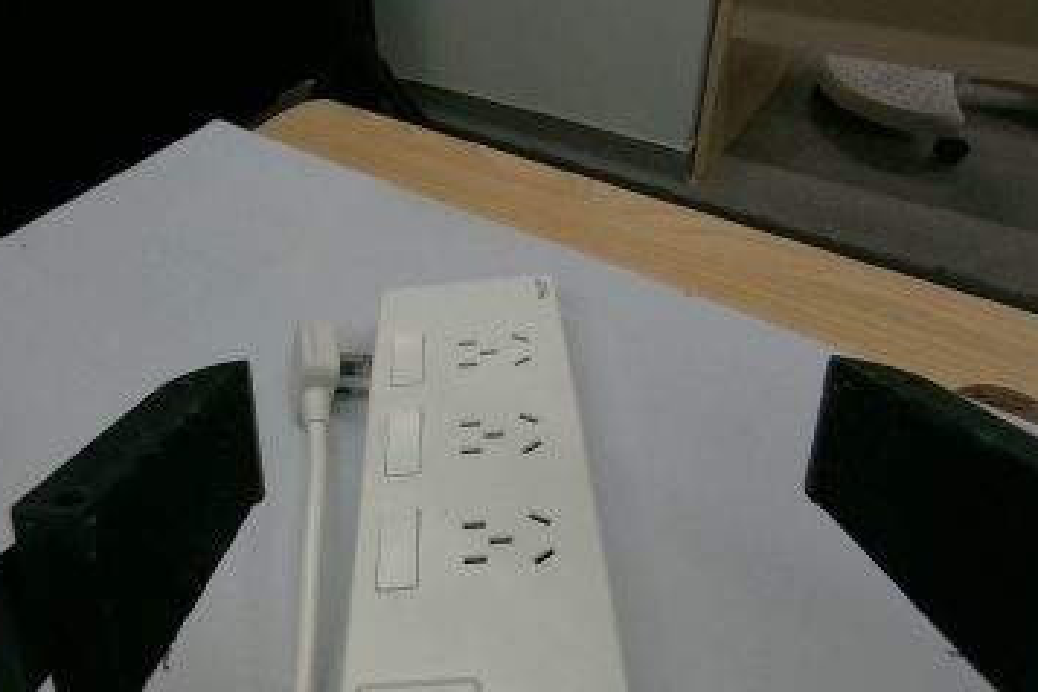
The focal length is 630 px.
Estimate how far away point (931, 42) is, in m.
1.086
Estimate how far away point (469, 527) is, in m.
0.223
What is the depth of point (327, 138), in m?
0.516
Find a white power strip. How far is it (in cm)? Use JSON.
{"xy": [481, 603], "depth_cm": 20.2}
